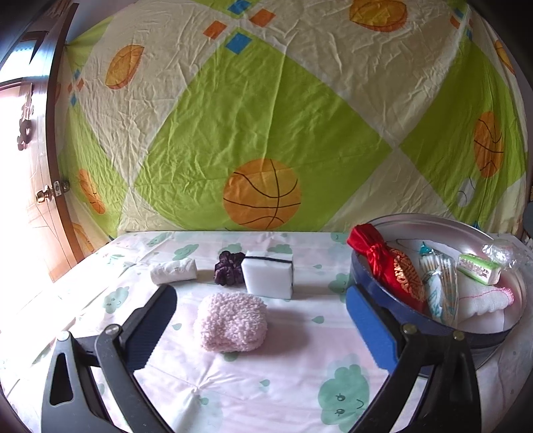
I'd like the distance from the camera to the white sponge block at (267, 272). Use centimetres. 23.1
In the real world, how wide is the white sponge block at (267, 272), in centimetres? 5.9
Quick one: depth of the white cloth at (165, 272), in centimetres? 28.3
